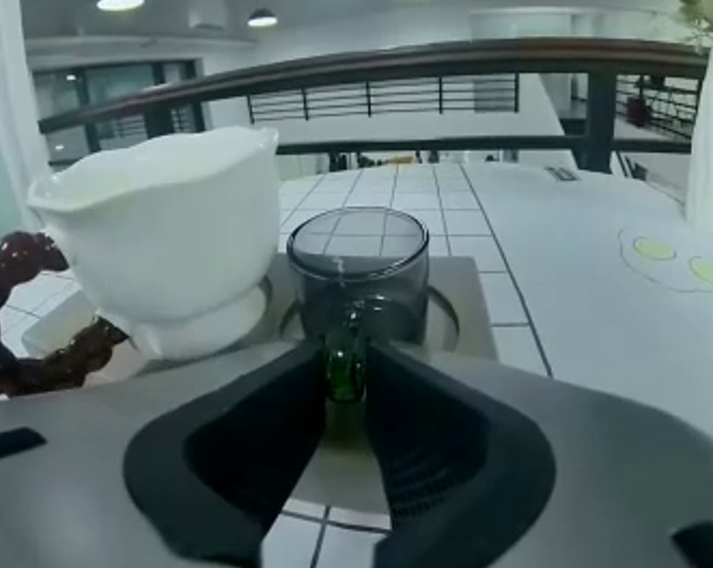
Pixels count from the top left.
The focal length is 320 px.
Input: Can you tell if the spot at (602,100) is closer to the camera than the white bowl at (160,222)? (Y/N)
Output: N
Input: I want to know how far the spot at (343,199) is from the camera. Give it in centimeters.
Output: The spot at (343,199) has a depth from the camera of 45.4cm.
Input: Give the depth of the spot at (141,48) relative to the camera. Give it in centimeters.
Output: The distance from the camera to the spot at (141,48) is 332.7cm.
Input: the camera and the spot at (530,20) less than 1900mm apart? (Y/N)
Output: N
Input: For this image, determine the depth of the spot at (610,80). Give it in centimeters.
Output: The spot at (610,80) sits 50.3cm from the camera.
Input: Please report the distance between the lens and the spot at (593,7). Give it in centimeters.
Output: The spot at (593,7) appears at a camera distance of 302.8cm.
